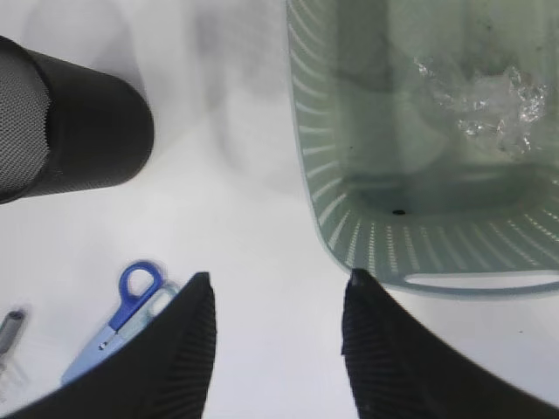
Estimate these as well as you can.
From the viewpoint of this photo, the spot at (114, 115) is 25.3 centimetres away.
The spot at (3, 62) sits 23.7 centimetres from the camera.
Comparing how far the spot at (41, 216) and the spot at (460, 61) are from the camera, the farther is the spot at (41, 216).
The spot at (290, 355) lies at roughly 30.2 centimetres from the camera.
The direct distance between the spot at (76, 221) and the spot at (3, 62) works out to 12.5 centimetres.
The spot at (76, 221) has a depth from the camera of 32.1 centimetres.
The spot at (392, 181) sits 27.6 centimetres from the camera.
